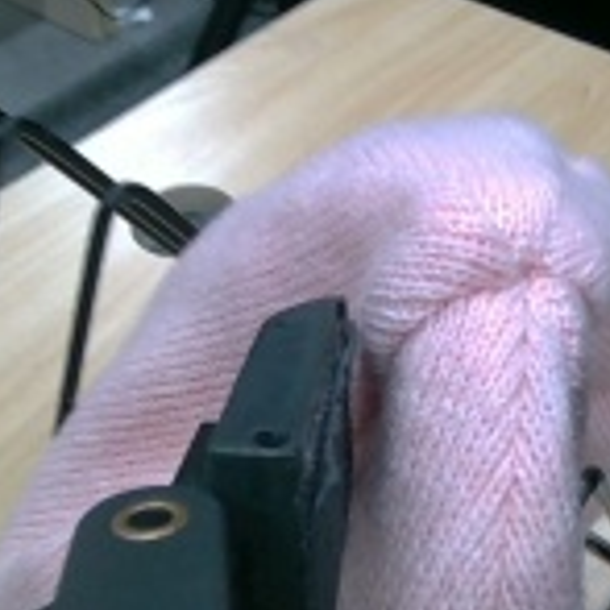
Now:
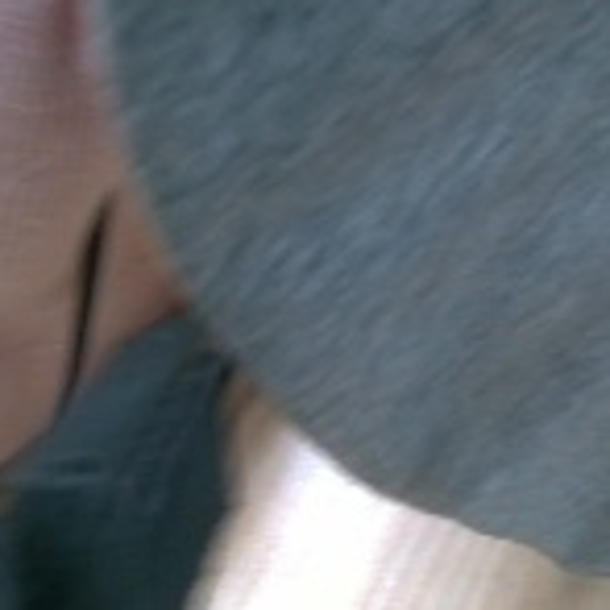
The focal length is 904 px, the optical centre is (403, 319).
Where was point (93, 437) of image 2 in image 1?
on the gripper
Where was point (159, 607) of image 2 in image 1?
on the gripper
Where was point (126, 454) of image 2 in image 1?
on the gripper
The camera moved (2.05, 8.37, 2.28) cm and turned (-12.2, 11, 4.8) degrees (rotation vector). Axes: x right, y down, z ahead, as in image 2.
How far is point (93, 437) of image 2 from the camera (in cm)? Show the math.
In image 1: it moves with the camera, so can't triangulate
Estimated depth: about 7.8 cm
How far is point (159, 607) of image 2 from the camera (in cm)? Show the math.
In image 1: it moves with the camera, so can't triangulate
Estimated depth: about 7.8 cm
